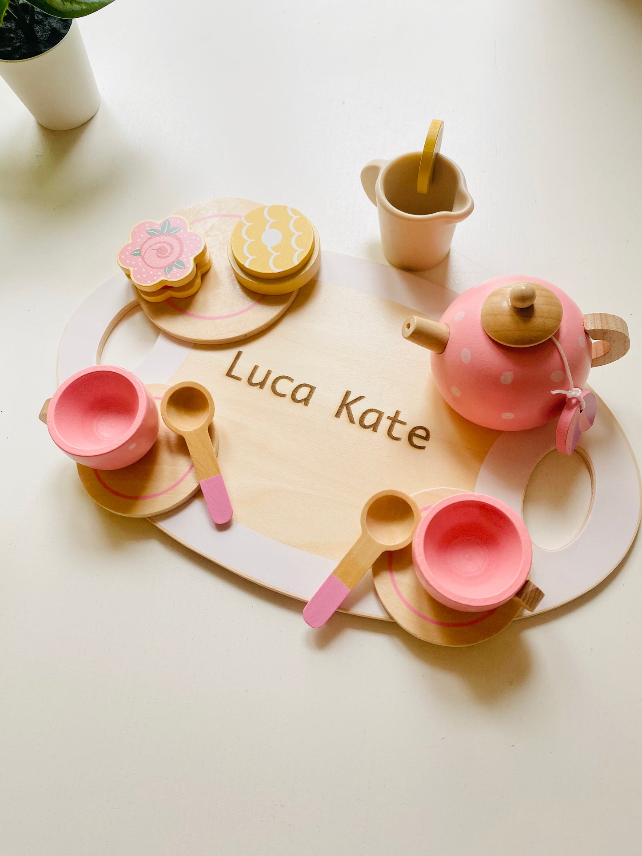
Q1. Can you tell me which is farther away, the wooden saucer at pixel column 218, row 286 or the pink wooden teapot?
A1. the wooden saucer

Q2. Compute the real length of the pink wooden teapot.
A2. approximately 13.7 cm

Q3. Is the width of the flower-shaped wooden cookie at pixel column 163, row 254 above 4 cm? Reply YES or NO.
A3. YES

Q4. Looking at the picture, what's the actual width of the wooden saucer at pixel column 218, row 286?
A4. approximately 11.4 cm

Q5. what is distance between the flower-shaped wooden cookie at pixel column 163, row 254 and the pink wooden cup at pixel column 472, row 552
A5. approximately 30.0 cm

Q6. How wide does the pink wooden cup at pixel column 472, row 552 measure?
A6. approximately 7.5 cm

